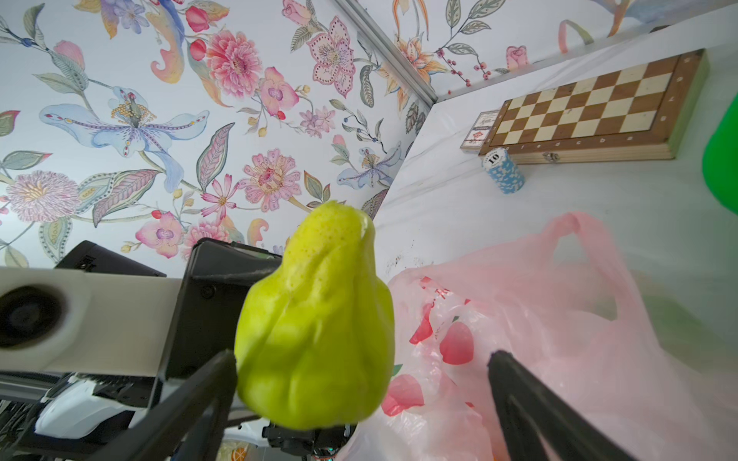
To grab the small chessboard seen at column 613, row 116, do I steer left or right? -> Should be right.
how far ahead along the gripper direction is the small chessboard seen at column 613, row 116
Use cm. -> Around 28.7 cm to go.
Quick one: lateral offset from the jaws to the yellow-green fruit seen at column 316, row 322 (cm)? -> 1.4 cm left, roughly.
